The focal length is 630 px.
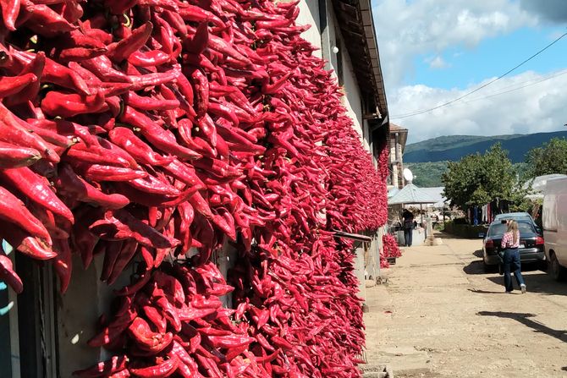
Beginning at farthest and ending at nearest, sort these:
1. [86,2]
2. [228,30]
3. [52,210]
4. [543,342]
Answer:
1. [543,342]
2. [228,30]
3. [86,2]
4. [52,210]

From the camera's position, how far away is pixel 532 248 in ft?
60.4

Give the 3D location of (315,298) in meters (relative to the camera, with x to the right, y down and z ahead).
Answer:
(0.21, 0.71, 4.10)

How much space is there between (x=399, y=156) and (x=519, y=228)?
121 ft

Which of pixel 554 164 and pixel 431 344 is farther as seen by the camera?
pixel 554 164

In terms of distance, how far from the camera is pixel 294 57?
372cm

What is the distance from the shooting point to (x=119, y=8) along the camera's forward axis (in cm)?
131

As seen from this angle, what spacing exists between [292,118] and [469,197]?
47836 millimetres

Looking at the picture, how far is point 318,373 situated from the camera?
396 centimetres

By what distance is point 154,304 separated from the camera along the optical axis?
172cm

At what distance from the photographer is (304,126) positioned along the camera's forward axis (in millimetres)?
3697

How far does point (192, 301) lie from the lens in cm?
192

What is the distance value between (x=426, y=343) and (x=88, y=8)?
9.54 meters

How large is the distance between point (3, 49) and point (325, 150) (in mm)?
4617

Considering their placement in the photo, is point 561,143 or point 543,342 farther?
point 561,143

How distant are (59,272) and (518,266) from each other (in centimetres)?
1546

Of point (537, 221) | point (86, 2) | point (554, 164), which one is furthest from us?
point (554, 164)

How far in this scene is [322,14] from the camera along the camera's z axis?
7.89 meters

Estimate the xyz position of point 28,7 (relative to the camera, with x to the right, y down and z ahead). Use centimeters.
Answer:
(-40, -28, 99)

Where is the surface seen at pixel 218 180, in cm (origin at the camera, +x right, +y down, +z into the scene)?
(-18, -2, 171)

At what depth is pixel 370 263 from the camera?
16828mm

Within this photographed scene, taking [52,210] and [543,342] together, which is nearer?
[52,210]

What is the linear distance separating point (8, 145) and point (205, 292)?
4.21 ft
